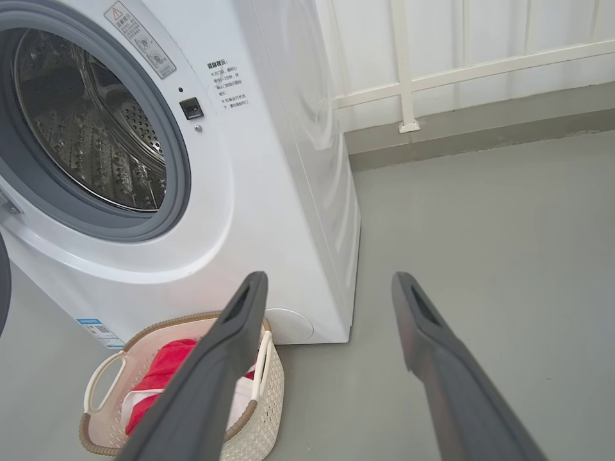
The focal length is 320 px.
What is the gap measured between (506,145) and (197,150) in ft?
3.371

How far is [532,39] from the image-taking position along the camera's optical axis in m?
0.966

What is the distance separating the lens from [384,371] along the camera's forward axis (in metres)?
0.531

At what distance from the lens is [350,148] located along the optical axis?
3.769ft

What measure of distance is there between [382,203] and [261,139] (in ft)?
2.141

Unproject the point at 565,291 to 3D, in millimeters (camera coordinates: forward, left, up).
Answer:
(545, -470, -112)

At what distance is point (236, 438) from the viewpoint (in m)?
0.384

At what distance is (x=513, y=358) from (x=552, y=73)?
3.582 ft

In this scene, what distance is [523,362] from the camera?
47.5cm

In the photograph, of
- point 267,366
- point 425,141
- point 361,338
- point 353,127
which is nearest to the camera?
point 267,366

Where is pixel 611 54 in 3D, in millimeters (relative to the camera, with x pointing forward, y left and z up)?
(975, -1028, 599)

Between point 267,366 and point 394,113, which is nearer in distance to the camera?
point 267,366

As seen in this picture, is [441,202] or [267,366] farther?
[441,202]

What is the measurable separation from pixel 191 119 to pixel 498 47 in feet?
3.629

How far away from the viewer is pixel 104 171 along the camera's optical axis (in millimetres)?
648

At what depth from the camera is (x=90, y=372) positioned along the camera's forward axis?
742 millimetres

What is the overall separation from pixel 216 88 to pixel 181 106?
0.206 feet

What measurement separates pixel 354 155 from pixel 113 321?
2.820ft

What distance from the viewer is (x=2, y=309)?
50.4 centimetres

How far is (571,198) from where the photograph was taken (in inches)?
28.84

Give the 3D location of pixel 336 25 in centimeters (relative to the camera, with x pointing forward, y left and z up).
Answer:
(103.4, -9.5, 68.3)

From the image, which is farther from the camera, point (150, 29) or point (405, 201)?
point (405, 201)

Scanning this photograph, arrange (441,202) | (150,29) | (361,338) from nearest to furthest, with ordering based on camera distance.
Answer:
1. (150,29)
2. (361,338)
3. (441,202)
